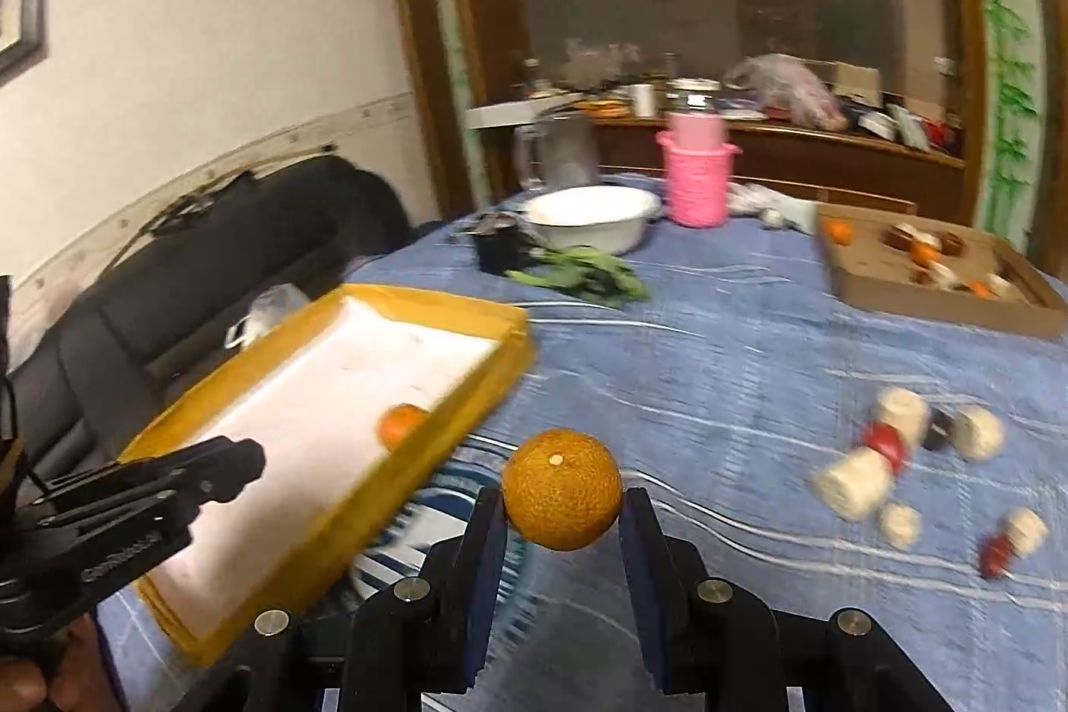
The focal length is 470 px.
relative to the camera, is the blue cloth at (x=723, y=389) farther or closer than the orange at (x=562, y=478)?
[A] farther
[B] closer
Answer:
A
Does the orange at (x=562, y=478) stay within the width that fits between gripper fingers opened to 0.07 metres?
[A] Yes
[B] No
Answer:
A
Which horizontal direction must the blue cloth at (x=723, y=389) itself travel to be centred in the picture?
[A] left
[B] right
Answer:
A
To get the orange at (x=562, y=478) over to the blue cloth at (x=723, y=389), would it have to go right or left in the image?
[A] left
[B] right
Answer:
B
